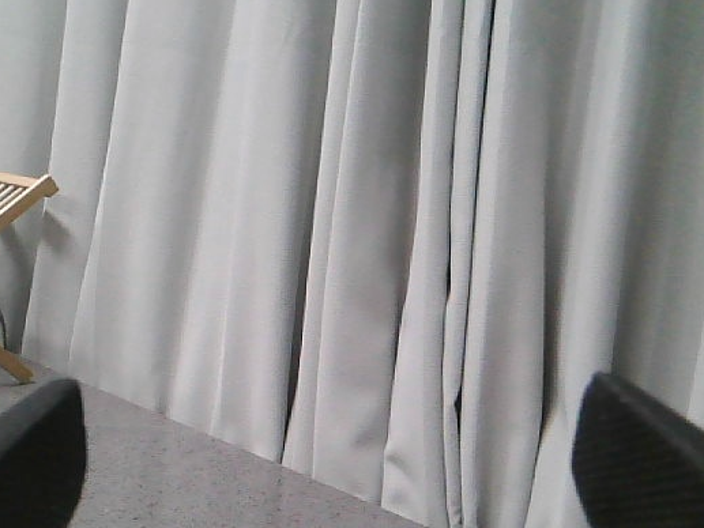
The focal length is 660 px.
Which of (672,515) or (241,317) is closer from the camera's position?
(672,515)

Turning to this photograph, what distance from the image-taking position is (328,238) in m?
0.683

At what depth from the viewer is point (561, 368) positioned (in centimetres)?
58.6

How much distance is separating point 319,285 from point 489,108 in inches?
9.76

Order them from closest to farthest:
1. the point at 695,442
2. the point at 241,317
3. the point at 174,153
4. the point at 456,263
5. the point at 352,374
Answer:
1. the point at 695,442
2. the point at 456,263
3. the point at 352,374
4. the point at 241,317
5. the point at 174,153

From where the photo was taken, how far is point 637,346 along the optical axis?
566 mm

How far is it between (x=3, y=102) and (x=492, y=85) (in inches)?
28.54

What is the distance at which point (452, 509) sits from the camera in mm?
632

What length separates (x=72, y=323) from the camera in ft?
3.024

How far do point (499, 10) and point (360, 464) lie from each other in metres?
0.456

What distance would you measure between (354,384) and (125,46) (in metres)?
0.504

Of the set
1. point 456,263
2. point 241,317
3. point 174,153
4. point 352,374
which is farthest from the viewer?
point 174,153

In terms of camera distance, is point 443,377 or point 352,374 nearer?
point 443,377

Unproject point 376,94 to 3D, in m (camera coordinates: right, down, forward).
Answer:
(0.024, -0.168, 0.657)

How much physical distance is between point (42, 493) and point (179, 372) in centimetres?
76.8

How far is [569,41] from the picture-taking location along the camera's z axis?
0.586 metres

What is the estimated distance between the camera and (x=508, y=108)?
1.888 ft

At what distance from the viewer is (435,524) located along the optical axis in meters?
0.642

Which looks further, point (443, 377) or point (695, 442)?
point (443, 377)

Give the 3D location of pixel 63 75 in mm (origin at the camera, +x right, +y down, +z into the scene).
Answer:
(-389, -254, 890)

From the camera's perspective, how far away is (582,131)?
0.585 metres

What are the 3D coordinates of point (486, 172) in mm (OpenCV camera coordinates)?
(119, -81, 589)

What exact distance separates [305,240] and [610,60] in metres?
0.356
